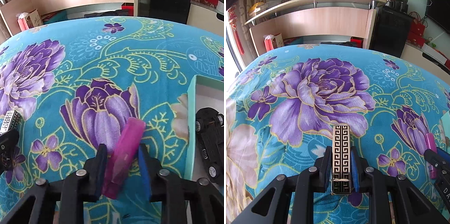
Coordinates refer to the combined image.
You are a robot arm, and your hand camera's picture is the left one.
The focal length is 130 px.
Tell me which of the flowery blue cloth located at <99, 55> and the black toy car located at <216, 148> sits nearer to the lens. Comparing the flowery blue cloth located at <99, 55> and the black toy car located at <216, 148>, the smaller distance from the camera belongs to the black toy car.
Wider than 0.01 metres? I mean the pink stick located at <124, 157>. yep
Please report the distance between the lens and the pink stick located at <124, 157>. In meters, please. The range from the camera to the pink stick located at <124, 157> is 0.113 metres.
